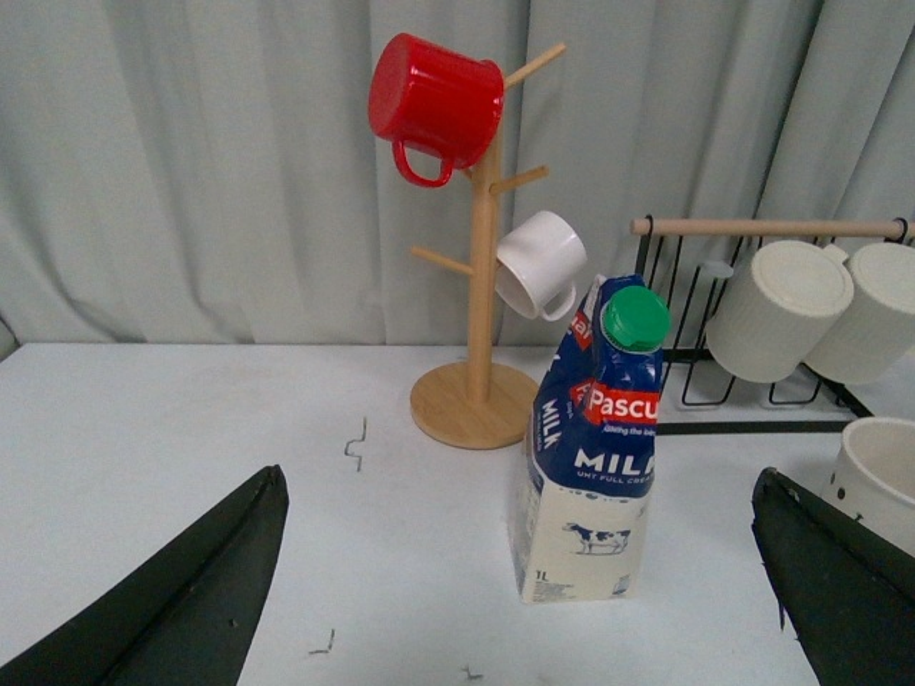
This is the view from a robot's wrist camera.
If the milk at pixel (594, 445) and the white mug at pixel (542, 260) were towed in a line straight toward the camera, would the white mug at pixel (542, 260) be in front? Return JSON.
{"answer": "no"}

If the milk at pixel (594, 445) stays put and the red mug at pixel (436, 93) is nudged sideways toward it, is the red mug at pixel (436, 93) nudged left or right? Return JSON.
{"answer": "right"}

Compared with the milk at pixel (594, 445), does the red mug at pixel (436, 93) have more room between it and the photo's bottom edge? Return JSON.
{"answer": "yes"}

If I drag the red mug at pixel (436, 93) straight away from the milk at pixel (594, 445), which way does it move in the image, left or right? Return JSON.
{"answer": "left"}

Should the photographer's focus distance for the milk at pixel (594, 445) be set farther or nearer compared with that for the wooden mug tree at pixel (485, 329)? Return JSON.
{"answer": "nearer"}

